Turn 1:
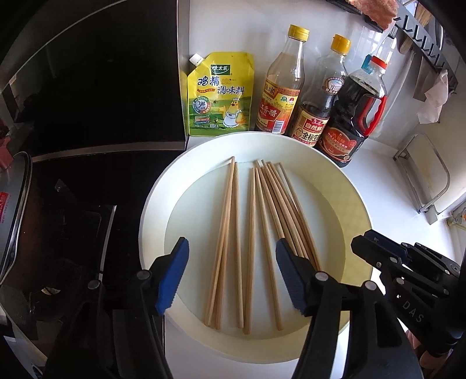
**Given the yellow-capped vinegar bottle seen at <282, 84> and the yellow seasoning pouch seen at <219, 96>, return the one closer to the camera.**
yellow-capped vinegar bottle

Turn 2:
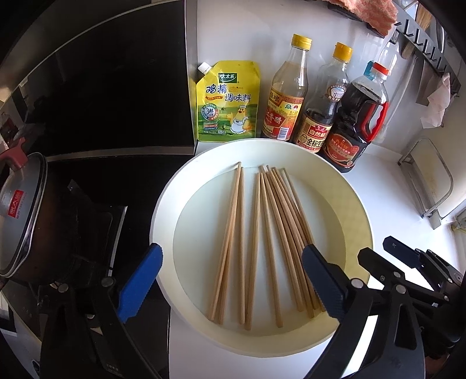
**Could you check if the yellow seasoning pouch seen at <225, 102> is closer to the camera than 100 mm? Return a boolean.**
false

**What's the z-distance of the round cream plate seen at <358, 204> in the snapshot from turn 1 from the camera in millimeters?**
213

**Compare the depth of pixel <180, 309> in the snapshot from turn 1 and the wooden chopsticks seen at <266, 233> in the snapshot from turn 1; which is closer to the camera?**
pixel <180, 309> in the snapshot from turn 1

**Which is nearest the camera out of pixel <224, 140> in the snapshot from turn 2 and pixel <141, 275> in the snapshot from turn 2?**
pixel <141, 275> in the snapshot from turn 2

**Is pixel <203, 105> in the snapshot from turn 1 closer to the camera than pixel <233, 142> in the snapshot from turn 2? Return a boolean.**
false

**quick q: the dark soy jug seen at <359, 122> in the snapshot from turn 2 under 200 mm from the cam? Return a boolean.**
false

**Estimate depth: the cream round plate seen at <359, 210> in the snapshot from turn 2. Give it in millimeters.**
220

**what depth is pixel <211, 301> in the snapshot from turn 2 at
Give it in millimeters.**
189

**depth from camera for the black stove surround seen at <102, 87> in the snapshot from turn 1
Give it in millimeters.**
200

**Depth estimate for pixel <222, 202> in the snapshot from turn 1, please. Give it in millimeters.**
249

